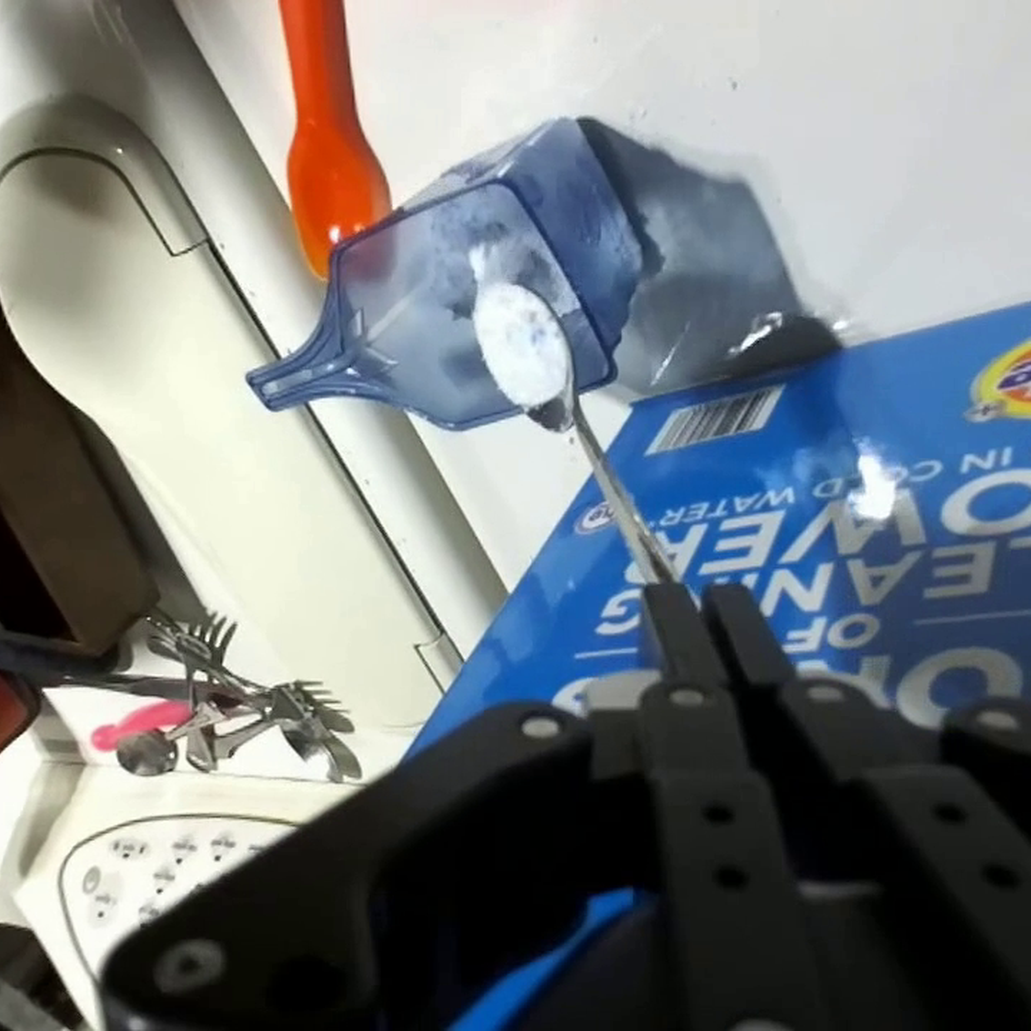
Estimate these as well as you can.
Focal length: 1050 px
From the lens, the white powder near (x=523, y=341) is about 27.1 cm away.
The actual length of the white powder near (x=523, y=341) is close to 4.4 cm.
